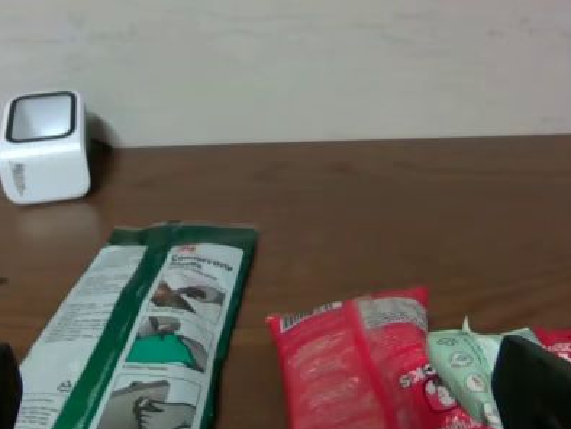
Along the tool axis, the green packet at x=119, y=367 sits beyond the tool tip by 6 inches.
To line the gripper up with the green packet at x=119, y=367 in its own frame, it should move 3 inches left and 5 inches down.
